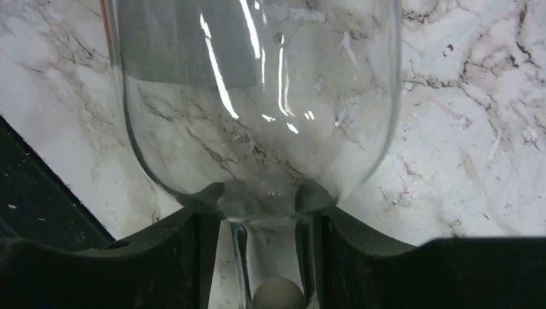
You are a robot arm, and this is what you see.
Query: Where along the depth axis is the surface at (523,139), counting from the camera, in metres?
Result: About 0.141 m
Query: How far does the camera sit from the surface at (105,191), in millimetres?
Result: About 160 mm
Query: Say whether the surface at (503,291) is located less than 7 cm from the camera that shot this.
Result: Yes
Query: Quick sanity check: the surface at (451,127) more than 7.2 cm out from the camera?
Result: Yes
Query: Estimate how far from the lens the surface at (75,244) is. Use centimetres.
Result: About 16.7 cm
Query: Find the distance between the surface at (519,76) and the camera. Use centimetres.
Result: About 13.7 cm
